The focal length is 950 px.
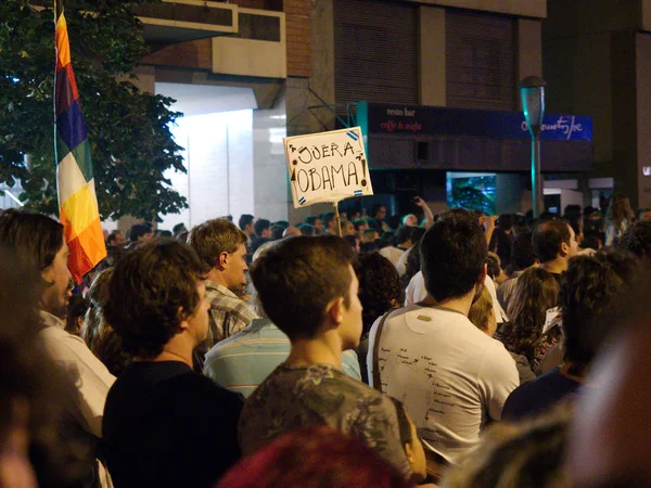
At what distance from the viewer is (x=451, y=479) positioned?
129cm

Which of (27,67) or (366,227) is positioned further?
(366,227)

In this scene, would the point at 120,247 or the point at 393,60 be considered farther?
the point at 393,60

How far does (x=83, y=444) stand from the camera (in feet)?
9.70

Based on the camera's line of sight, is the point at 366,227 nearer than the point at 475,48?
Yes

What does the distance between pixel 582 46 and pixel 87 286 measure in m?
24.5

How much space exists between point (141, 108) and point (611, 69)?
21.4m

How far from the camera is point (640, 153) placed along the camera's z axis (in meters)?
28.3

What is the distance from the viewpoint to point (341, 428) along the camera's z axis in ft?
8.09

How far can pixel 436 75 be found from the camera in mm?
23672

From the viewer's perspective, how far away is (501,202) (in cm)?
2586

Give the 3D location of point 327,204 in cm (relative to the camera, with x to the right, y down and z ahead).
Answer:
(4, -90, 2177)

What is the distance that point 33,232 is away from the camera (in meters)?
3.68

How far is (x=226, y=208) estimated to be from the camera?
21.8 meters

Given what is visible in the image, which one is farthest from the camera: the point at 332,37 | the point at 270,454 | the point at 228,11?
the point at 332,37

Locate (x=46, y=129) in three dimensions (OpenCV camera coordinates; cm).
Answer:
(-304, -124, 1037)

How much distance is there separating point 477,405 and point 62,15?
19.0 ft

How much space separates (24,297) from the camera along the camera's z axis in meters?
1.53

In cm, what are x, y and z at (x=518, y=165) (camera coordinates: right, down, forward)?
(459, -188, 2275)

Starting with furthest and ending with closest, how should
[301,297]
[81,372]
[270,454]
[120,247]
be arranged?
[120,247], [81,372], [301,297], [270,454]

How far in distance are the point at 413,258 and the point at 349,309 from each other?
453 cm

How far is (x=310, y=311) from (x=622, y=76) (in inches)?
1113

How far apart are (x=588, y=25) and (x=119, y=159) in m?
21.9
